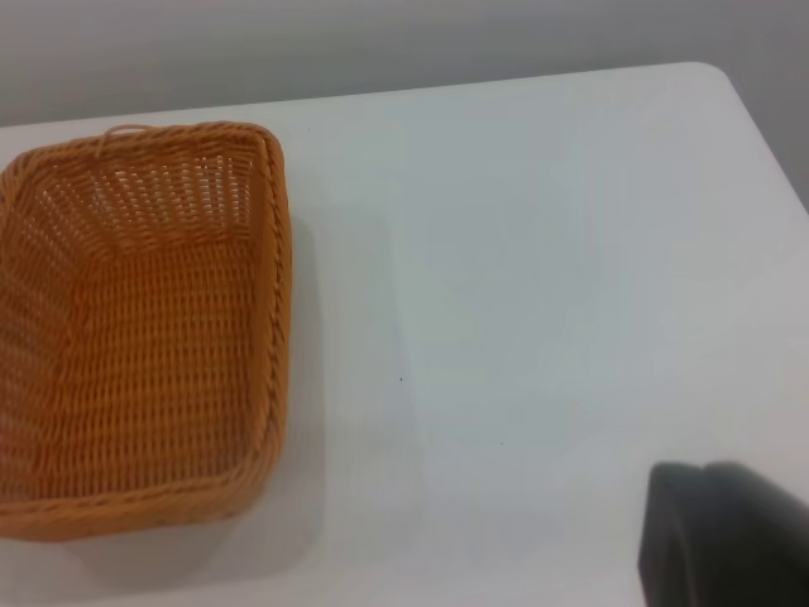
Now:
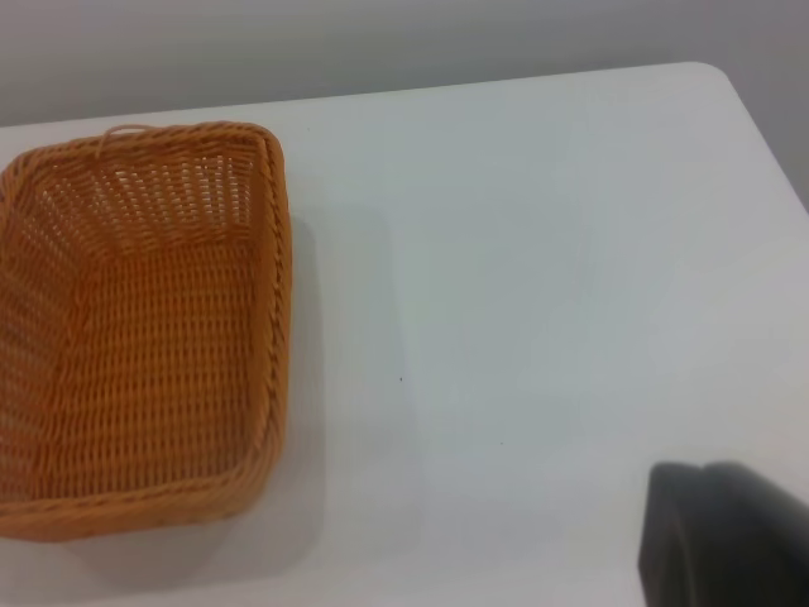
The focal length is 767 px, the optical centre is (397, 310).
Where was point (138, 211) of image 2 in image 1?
[138, 211]
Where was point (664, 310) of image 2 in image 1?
[663, 310]
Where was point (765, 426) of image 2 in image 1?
[764, 427]
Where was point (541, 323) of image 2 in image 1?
[541, 323]
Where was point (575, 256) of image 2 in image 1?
[575, 256]
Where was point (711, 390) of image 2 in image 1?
[710, 390]
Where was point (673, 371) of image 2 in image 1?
[672, 371]
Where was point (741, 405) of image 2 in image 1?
[740, 405]
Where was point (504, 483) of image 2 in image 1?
[504, 484]
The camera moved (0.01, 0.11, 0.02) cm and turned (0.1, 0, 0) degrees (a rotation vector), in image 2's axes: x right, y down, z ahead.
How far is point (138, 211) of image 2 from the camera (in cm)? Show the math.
In image 1: (138, 211)
Lens distortion: small
Corrected for the turn = (138, 211) rotated by (-0.1, 0, 0) degrees = (138, 212)
Shift in y = 212 - 211 = 1 px, too small to triangulate
Estimated depth ≈ 49.4 cm
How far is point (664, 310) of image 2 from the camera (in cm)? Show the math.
In image 1: (663, 310)
Lens distortion: small
Corrected for the turn = (663, 310) rotated by (-0.1, 0, 0) degrees = (663, 311)
Shift in x = 663 - 664 = -1 px, too small to triangulate
Estimated depth ≈ 45.1 cm
